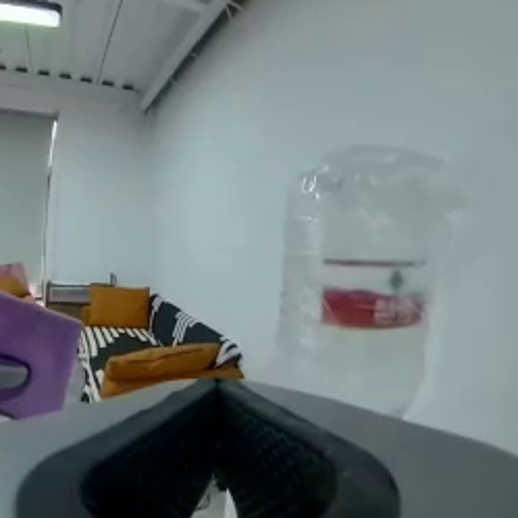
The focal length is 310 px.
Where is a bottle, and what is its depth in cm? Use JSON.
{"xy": [367, 215], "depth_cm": 42.8}
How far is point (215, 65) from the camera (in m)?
2.05
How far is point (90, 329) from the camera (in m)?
2.37
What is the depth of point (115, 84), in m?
3.27
